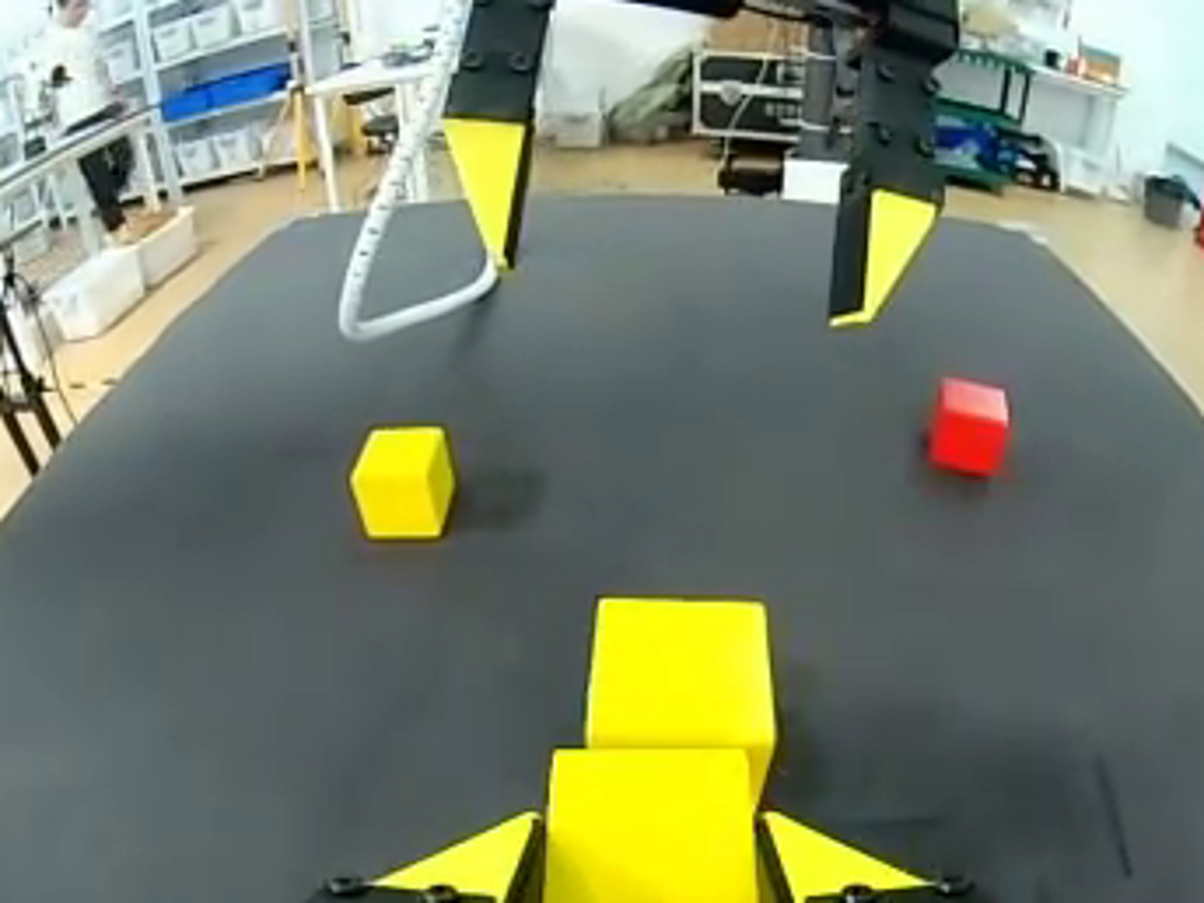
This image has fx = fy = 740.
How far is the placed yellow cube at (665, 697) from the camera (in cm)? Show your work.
Real size ≈ 2.9 cm
Opposite edges: (591, 694), (773, 702)
Size in pixels = sqrt((773 - 591)^2 + (702 - 694)^2) = 182 px
Depth = focal length * real size / size in pixels = 740 * 2.9 / 182 = 11.8 cm
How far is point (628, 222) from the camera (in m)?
0.514
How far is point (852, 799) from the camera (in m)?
0.199
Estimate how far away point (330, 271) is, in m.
0.463
